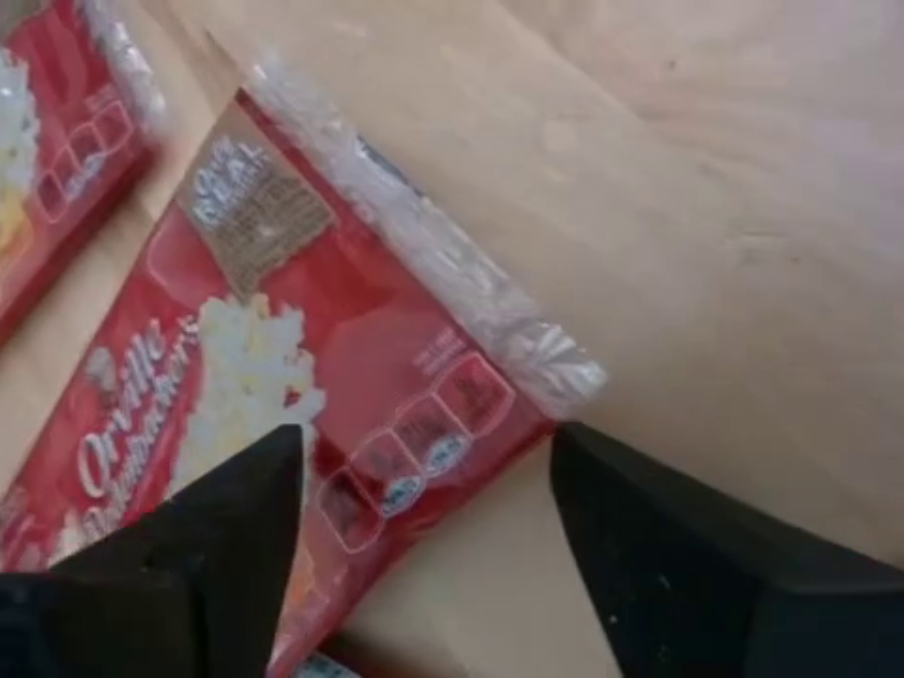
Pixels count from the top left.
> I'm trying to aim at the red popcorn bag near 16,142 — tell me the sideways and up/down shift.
Left: 11.3 centimetres; up: 4.8 centimetres.
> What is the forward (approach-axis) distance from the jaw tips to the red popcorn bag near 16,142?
~9.0 centimetres.
